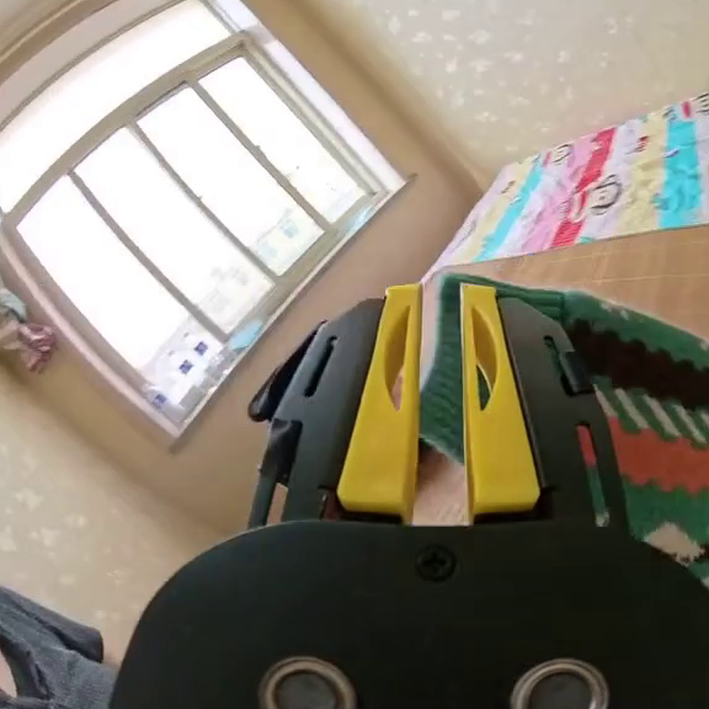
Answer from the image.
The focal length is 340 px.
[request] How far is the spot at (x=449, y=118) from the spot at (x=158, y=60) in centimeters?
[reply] approx. 205 centimetres
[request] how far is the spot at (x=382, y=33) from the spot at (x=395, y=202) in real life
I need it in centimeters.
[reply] approx. 104 centimetres
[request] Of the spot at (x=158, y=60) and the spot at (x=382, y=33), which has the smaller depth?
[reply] the spot at (x=382, y=33)
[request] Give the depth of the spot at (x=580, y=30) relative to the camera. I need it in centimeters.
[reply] approx. 76 centimetres
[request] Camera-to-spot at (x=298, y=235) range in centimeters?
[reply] approx. 198 centimetres
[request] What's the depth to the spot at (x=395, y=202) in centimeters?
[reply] approx. 191 centimetres
